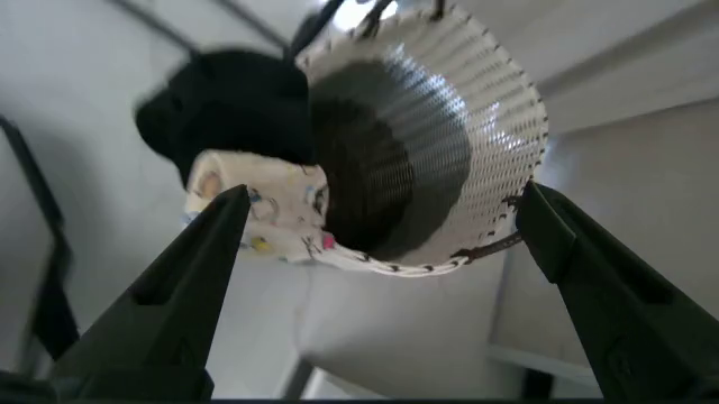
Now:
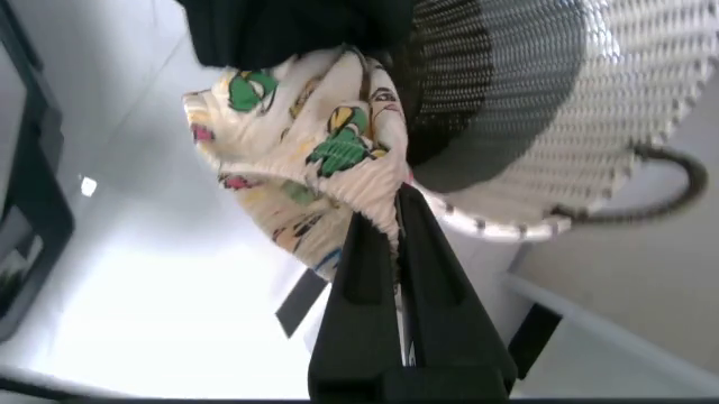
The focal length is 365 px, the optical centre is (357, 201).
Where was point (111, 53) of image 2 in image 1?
[110, 205]
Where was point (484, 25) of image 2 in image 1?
[398, 138]
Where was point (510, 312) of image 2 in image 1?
[505, 387]
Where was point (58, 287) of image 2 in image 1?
out of view
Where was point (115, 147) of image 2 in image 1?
[111, 280]
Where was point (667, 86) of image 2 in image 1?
[524, 155]
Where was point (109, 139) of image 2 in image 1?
[106, 274]
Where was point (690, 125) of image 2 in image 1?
[591, 182]
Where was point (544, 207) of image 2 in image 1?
[450, 253]
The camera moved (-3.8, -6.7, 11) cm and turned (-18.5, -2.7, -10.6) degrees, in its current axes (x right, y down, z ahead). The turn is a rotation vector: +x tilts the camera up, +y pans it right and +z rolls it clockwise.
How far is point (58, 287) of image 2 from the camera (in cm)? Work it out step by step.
Same point in image 1: out of view, so can't triangulate
Depth ≈ 54.9 cm
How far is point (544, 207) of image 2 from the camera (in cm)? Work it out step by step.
Same point in image 1: (450, 253)
Lens distortion: small
With the camera's turn undone = (450, 253) rotated by (18.5, 2.7, 10.6) degrees = (468, 153)
Parallax in x = 468 − 544 = -76 px
Pixels from centre = 468 − 357 = 111 px
Depth = (focal length × move right − pixels from centre × move ahead) / parallax = (365 × (-3.8) − 111 × 11) / (-76) = (-1387 − 1221) / (-76) = -2608 / (-76) = 34.3 cm
